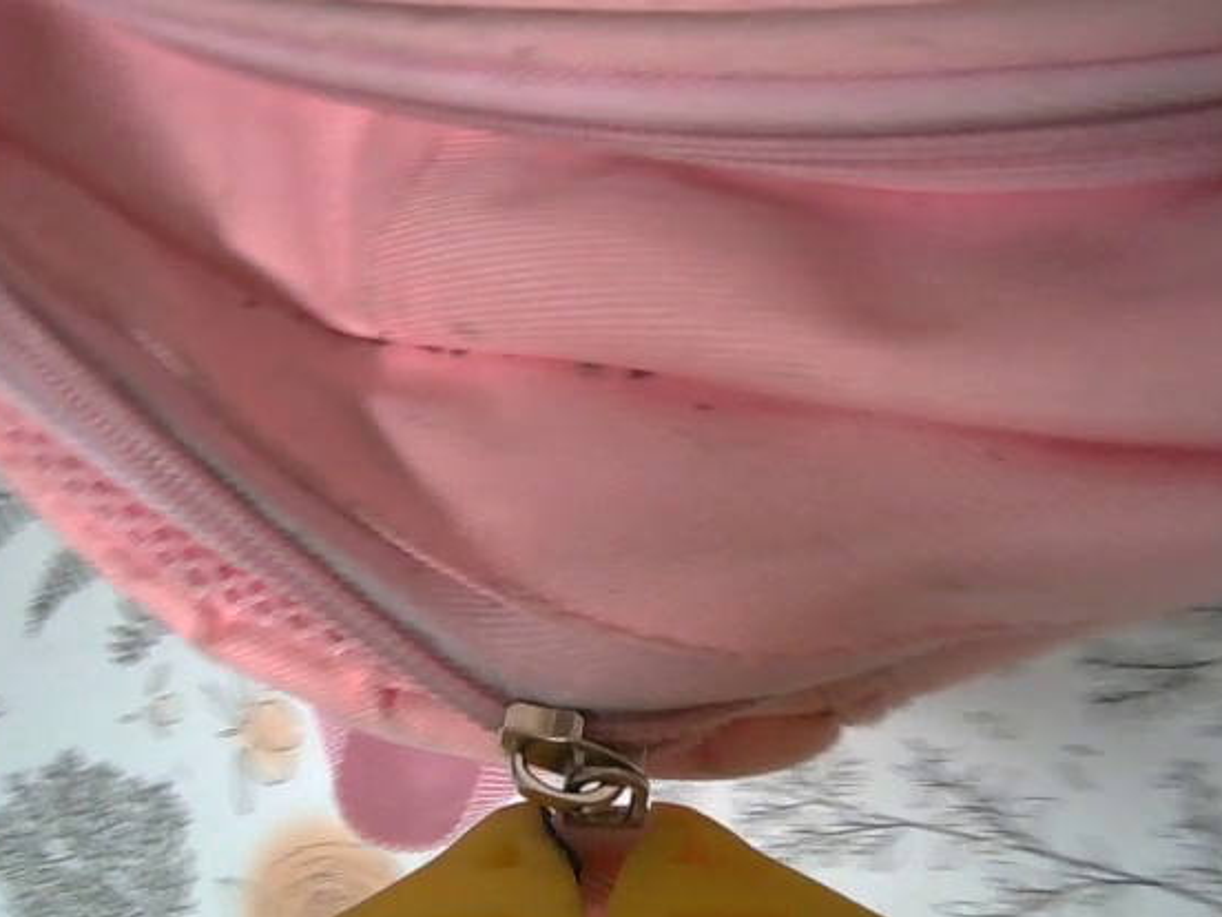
Going straight from the metal zipper slider at (596, 785) to the bag at (718, 377) covers 46 mm.
The longest side of the metal zipper slider at (596, 785) is approximately 15 mm.
